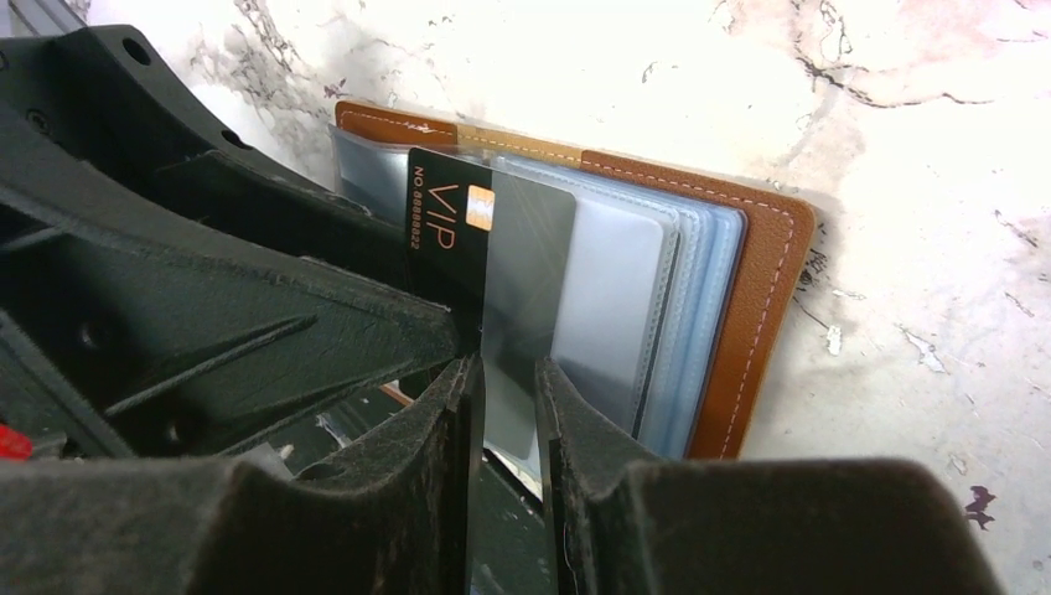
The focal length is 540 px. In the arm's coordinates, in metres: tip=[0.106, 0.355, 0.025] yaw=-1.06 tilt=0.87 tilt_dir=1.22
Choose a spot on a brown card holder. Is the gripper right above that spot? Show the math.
Brown card holder: at (778, 216)
Where the gripper would land: (522, 363)
Gap right in the picture ≈ 0.063 m
Gap up in the picture ≈ 0.045 m
Picture right, in the arm's axes = (cos(yaw), sin(yaw)) = (cos(-1.06), sin(-1.06)) = (0.489, -0.872)
Picture up, in the arm's axes = (-sin(yaw), cos(yaw)) = (0.872, 0.489)
Move = gap right × picture right + gap up × picture up = 0.063 × (0.489, -0.872) + 0.045 × (0.872, 0.489) = (0.070, -0.033) m
Goal = tip + move = (0.106, 0.355) + (0.070, -0.033) = (0.176, 0.322) m
Length of the move = √(0.070² + (-0.033)²) = 0.077 m
Lined up (within 0.02 m)? 0.077 ≥ 0.02, so no
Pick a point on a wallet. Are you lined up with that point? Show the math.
Wallet: at (746, 223)
Where the gripper would land: (522, 363)
Gap right in the picture ≈ 0.058 m
Gap up in the picture ≈ 0.043 m
Picture right, in the arm's axes = (cos(yaw), sin(yaw)) = (cos(-1.06), sin(-1.06)) = (0.489, -0.872)
Picture up, in the arm's axes = (-sin(yaw), cos(yaw)) = (0.872, 0.489)
Move = gap right × picture right + gap up × picture up = 0.058 × (0.489, -0.872) + 0.043 × (0.872, 0.489) = (0.066, -0.030) m
Goal = tip + move = (0.106, 0.355) + (0.066, -0.030) = (0.172, 0.325) m
Length of the move = √(0.066² + (-0.030)²) = 0.072 m
Lined up (within 0.02 m)? 0.072 ≥ 0.02, so no
